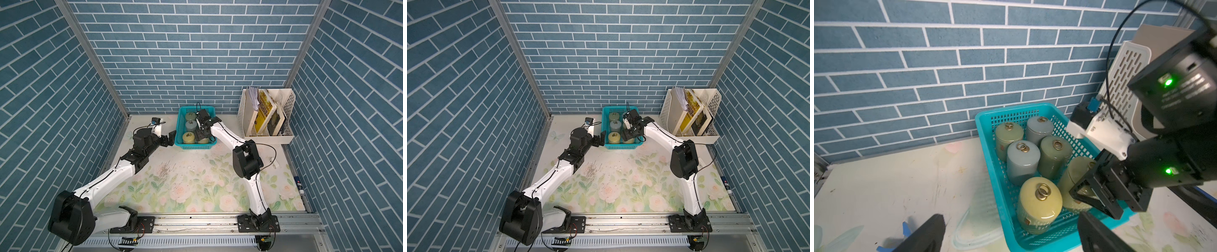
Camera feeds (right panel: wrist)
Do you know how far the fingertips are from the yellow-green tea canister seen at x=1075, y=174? 20.4 cm
